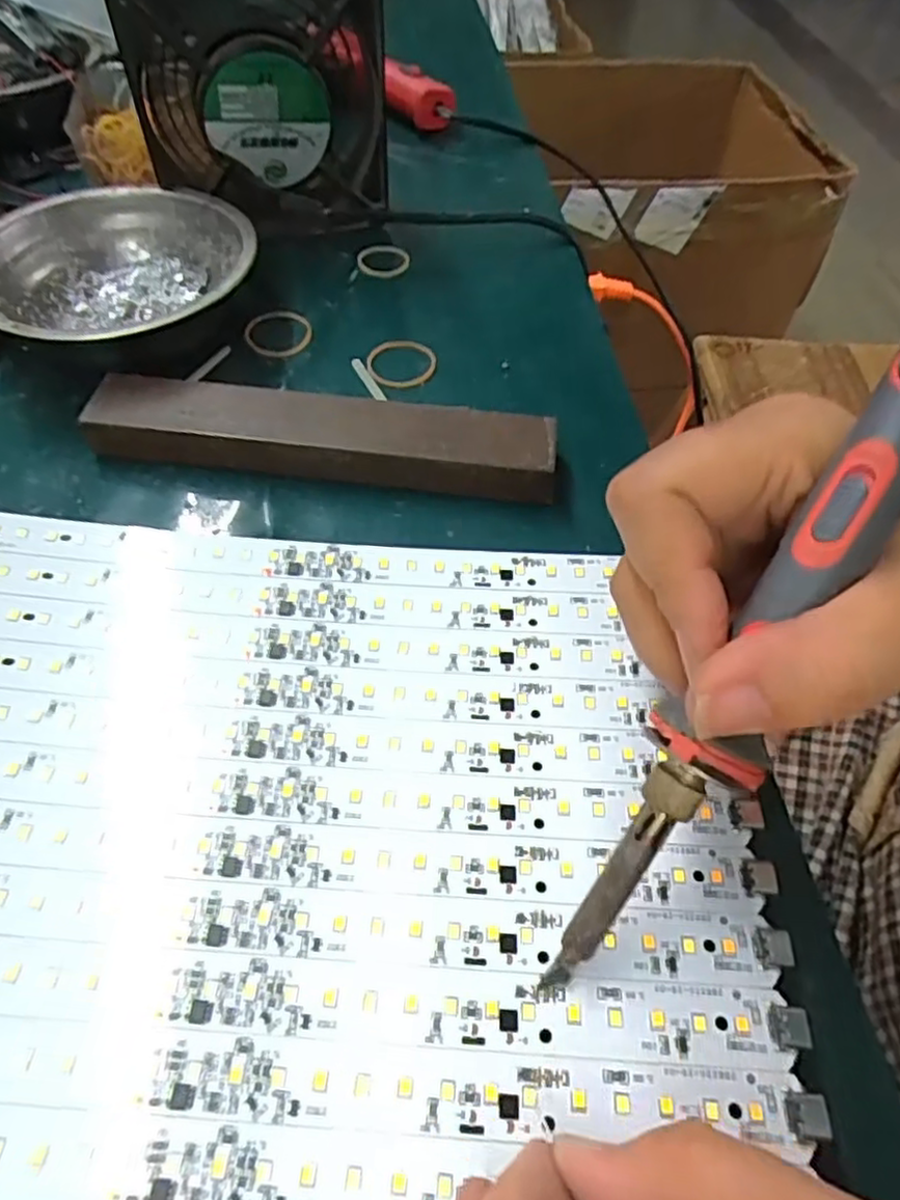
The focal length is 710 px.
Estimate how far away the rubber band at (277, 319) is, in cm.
34.8
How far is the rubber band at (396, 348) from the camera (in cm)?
33.6
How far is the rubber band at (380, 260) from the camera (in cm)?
38.4
